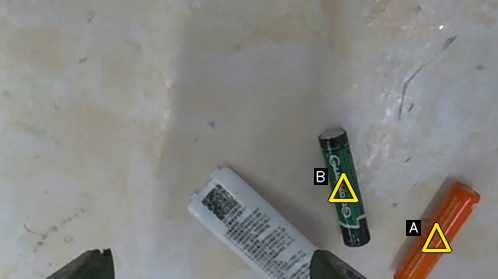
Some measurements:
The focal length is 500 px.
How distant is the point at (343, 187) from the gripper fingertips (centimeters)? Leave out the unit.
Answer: 5.7
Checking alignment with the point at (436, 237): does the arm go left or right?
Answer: right
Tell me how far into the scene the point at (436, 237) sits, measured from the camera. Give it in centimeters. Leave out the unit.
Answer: 17.7
